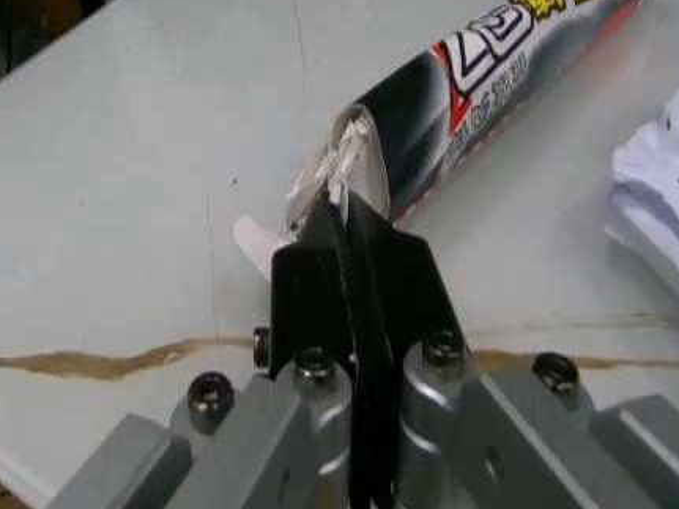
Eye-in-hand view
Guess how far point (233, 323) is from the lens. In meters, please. I'd say 0.134 meters.
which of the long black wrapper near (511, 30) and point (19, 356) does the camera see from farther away The long black wrapper near (511, 30) is more distant.
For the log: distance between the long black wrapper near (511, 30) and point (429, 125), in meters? Close to 0.039 meters.
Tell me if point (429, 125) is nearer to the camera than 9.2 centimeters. Nope
